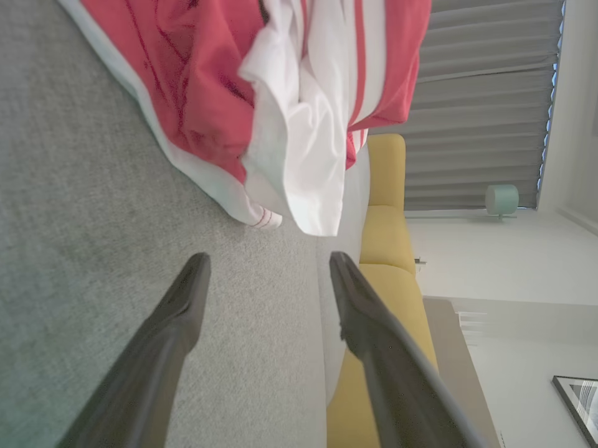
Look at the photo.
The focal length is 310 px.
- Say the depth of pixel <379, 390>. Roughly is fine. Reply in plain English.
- I'd estimate 68 mm.
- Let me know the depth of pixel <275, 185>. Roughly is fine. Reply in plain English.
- About 104 mm.
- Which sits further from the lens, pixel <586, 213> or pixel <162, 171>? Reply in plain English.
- Pixel <586, 213>.
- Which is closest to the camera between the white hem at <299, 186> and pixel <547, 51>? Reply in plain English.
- The white hem at <299, 186>, by the look of it.
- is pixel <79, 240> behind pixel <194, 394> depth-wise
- No
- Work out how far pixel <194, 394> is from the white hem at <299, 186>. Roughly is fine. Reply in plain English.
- About 109 mm apart.
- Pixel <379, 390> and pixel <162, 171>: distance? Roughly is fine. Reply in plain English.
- Close to 106 mm.
